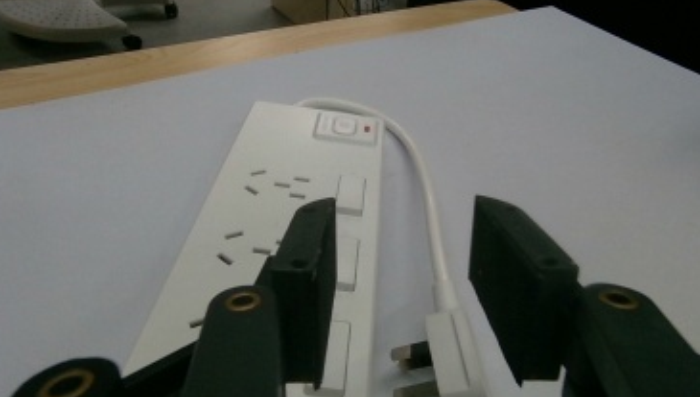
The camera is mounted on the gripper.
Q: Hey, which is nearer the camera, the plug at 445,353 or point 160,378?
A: point 160,378
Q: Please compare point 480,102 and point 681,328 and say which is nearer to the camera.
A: point 681,328
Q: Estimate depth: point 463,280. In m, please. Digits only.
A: 0.216
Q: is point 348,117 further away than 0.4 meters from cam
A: no
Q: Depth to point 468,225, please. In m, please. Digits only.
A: 0.246
